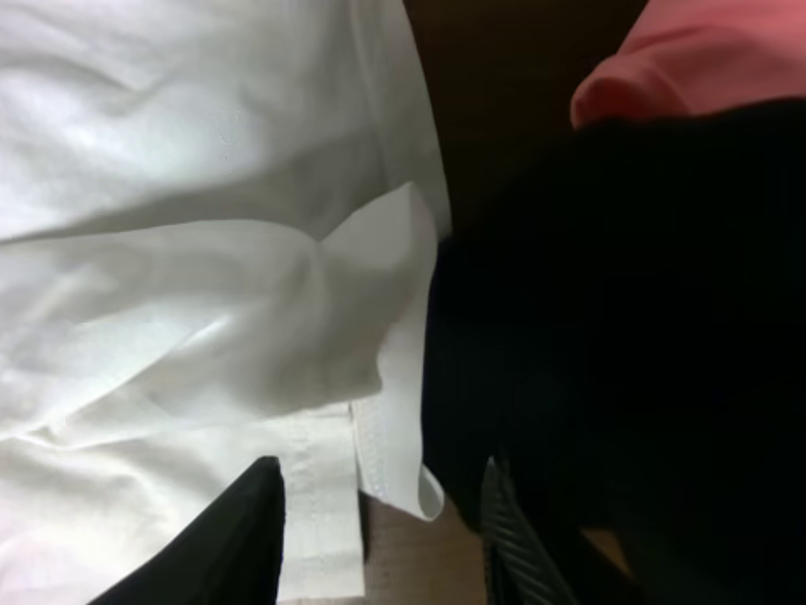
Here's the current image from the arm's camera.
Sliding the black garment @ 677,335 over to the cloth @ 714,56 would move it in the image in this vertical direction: up.
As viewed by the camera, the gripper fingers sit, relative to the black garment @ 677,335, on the left.
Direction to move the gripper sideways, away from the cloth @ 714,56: left.
